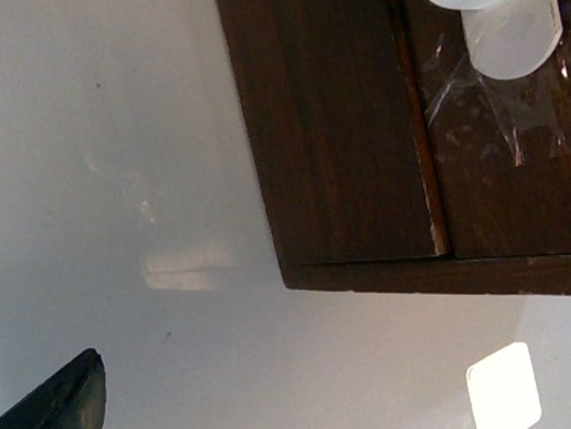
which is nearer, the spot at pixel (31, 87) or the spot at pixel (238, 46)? spot at pixel (31, 87)
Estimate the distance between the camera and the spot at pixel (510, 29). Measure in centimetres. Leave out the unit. 16.6
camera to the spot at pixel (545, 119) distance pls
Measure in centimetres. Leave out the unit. 16.6
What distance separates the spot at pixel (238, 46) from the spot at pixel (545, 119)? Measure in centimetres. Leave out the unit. 16.7
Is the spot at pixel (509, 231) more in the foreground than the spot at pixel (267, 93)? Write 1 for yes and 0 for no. 1
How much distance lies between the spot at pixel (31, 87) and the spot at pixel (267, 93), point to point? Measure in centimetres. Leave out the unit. 10.0
